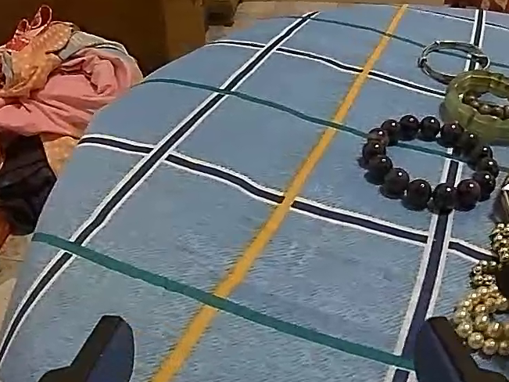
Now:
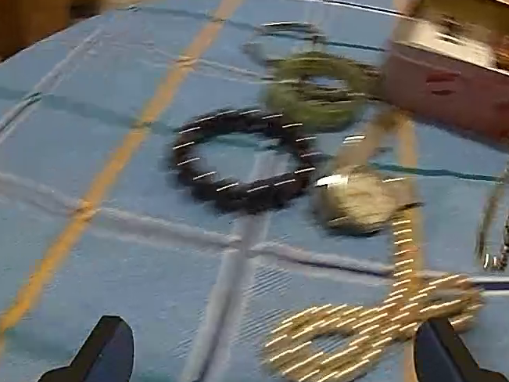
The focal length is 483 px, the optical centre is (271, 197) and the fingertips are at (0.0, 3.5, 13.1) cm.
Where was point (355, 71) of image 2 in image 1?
out of view
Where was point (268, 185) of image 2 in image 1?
[455, 188]
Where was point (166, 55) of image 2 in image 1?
[340, 63]
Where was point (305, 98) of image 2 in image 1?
[479, 112]
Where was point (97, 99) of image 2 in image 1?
[282, 99]
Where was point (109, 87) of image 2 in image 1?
[292, 89]
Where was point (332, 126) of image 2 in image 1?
[504, 140]
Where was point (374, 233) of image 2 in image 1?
out of view
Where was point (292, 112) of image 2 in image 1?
[468, 124]
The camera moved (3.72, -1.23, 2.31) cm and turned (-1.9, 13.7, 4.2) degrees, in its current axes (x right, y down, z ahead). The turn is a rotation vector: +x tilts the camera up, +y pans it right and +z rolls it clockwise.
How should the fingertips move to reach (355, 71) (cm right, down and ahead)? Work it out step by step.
Same point in image 1: out of view, so can't triangulate
Depth ≈ 31.5 cm
Right of the camera ≈ 5.7 cm
Down from the camera ≈ -8.5 cm
Offset = (right, down, depth) - fingertips = (5.7, -8.5, 31.5) - (0.0, 3.5, 13.1) = (5.7, -12.0, 18.4) cm
Would closing now pinch that exact spot? no
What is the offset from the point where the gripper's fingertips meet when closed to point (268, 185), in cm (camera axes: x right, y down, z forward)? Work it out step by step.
Same point in image 1: (455, 188)
Lens distortion: too large to triangulate
Depth ≈ 23.5 cm
Right of the camera = (x - centre x) · depth / focal length = (268 - 271) · 23.5 / 483 = -0.1 cm
Down from the camera = (y - centre y) · depth / focal length = (185 - 197) · 23.5 / 483 = -0.6 cm
Offset = (right, down, depth) - fingertips = (-0.1, -0.6, 23.5) - (0.0, 3.5, 13.1) = (-0.1, -4.1, 10.4) cm
Would closing now pinch that exact spot? no
